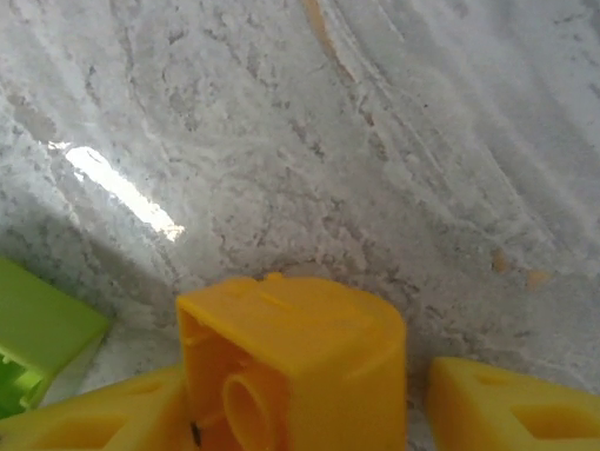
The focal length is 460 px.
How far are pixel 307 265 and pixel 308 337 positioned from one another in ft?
0.09

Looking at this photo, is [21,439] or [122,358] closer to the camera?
[21,439]

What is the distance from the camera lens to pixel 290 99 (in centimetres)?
8.2

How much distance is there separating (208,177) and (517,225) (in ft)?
0.19

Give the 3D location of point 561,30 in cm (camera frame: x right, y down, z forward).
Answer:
(4.4, -3.3, 7.5)

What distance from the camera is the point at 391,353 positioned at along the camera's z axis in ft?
0.22

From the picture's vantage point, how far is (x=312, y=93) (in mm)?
81

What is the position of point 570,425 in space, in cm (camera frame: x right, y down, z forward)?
(4.1, 3.0, 6.9)

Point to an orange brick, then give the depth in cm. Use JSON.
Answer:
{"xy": [288, 384], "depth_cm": 5.8}

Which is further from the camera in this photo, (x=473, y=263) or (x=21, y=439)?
(x=473, y=263)

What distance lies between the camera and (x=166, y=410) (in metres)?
0.07

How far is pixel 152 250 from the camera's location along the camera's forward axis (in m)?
0.09

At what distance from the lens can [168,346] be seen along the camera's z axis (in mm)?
97

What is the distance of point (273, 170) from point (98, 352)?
54mm

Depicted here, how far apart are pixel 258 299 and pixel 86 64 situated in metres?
0.05

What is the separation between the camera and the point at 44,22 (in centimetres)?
8.2

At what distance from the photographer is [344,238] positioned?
3.44 inches
